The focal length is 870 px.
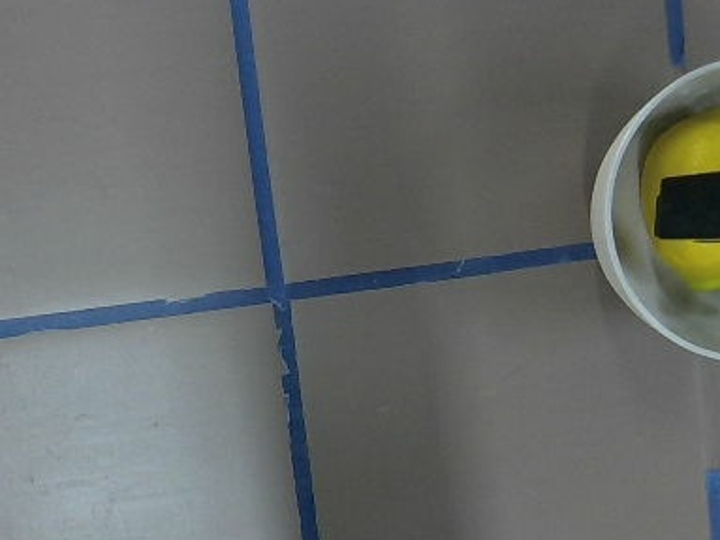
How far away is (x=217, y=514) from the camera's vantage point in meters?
0.49

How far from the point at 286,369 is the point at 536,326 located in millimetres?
146

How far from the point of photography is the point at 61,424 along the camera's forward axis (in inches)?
18.69

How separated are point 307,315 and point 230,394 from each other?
2.47 inches

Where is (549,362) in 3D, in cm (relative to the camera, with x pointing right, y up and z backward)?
(10.9, -5.3, -51.5)

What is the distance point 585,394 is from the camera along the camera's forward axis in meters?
0.52

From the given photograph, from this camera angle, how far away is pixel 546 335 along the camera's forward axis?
514mm

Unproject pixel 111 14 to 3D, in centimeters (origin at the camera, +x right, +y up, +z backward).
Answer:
(-13.6, 14.0, -47.1)

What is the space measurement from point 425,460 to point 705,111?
0.795 feet

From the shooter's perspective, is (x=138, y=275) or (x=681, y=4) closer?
(x=138, y=275)

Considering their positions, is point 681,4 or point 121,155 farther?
point 681,4

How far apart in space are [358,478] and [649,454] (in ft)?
0.56

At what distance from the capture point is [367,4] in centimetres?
49.2

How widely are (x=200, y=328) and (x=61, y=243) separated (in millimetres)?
90

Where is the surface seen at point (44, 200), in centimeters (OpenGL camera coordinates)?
(-17.4, 3.9, -46.9)

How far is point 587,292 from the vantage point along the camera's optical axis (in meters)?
0.52

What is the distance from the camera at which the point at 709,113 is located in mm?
481

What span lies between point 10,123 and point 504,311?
0.30m

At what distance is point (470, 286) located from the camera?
506 millimetres

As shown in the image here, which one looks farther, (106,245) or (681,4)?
(681,4)

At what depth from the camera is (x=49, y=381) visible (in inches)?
18.62
